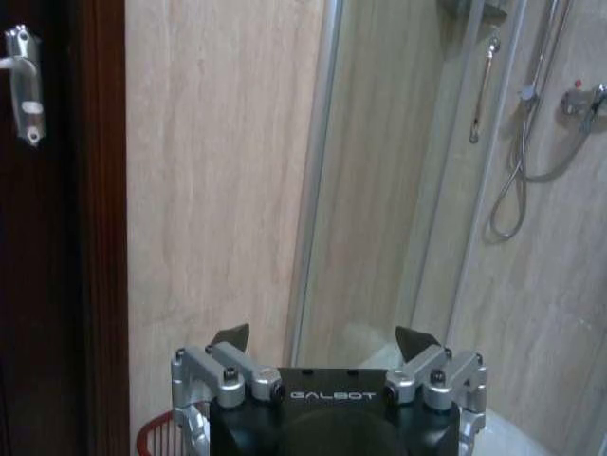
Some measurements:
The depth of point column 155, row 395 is 80.2 centimeters.
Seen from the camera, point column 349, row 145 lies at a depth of 88.3 centimeters.
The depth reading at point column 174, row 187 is 71.6 centimeters.
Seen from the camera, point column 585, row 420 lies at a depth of 119.6 centimeters.
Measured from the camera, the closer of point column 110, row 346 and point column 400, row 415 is point column 400, row 415.
